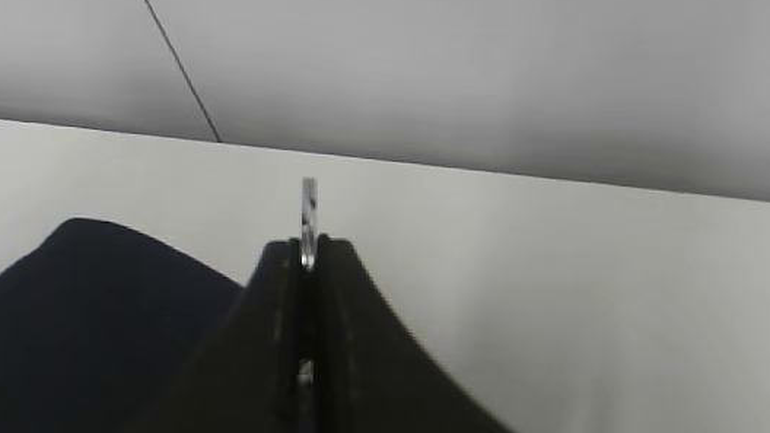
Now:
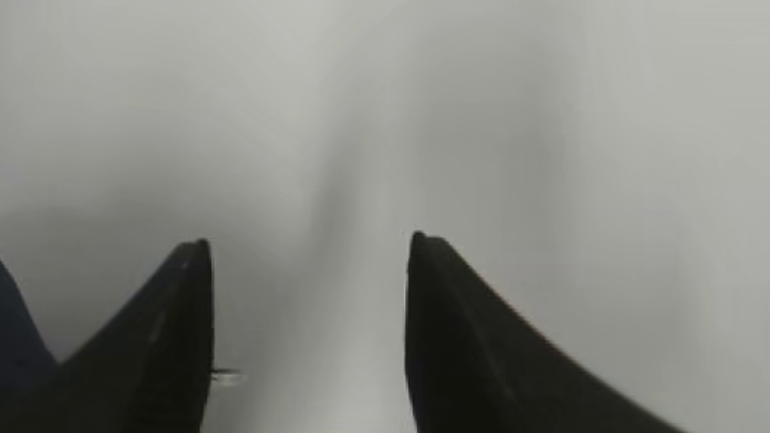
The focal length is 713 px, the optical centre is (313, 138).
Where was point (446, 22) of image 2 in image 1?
[670, 311]
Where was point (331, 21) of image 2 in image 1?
[564, 295]
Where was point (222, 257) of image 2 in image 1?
out of view
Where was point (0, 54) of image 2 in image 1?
hidden
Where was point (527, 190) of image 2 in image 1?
out of view
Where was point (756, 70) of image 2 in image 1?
out of view
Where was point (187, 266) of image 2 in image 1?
on the gripper
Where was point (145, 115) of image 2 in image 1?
hidden
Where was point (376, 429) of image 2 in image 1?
out of view
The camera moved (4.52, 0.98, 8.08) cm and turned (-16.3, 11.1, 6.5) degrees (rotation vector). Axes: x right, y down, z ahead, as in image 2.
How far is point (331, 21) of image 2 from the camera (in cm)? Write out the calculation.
Match in image 1: (564, 295)
Lens distortion: small
Without the rotation = (564, 295) rotated by (16.3, -11.1, -6.5) degrees = (417, 67)
Disparity in x = 417 − 331 = 86 px
Pixels from centre = 417 − 313 = 104 px
Depth = (focal length × move right − pixels from centre × move ahead) / disparity = (713 × 4.52 − 104 × 8.08) / 86 = (3222.76 − 840.32) / 86 = 2382.44 / 86 = 27.7 cm
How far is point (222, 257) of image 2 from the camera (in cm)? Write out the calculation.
Match in image 1: out of view, so can't triangulate
Depth by eye ≈ 25.6 cm
